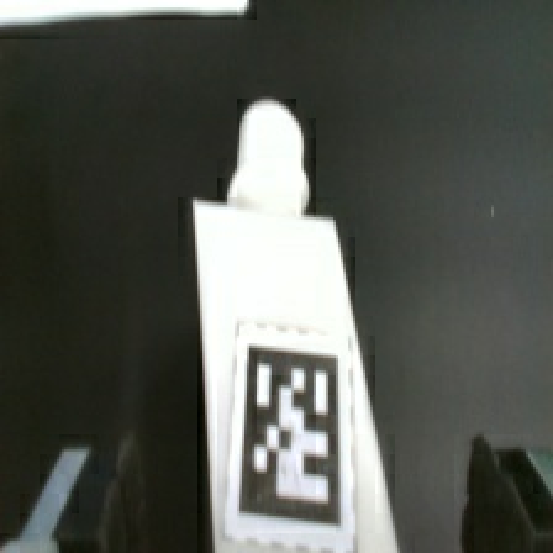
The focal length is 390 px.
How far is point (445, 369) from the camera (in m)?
0.125
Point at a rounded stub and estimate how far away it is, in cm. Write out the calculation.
Position in the image: (270, 176)
Endpoints: (241, 150), (301, 161)
Apparent span = sqrt((301 - 241)**2 + (161 - 150)**2) = 61 px
Physical span ~ 1.8 cm
Distance from the camera = focal length * physical span / apparent span = 390 * 1.8 / 61 = 11.5 cm
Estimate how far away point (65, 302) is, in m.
0.126
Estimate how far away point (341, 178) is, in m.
0.145
